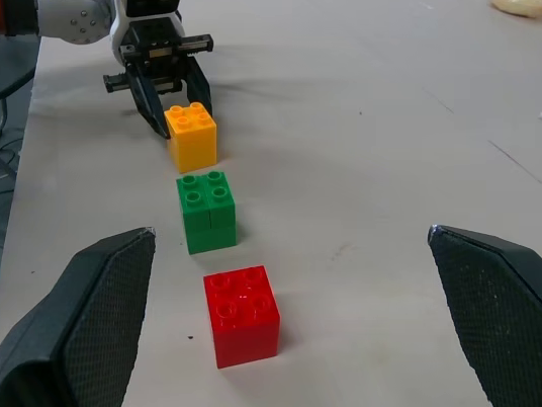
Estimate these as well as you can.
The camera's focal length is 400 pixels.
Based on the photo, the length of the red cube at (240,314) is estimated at four centimetres.
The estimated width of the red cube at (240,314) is three centimetres.
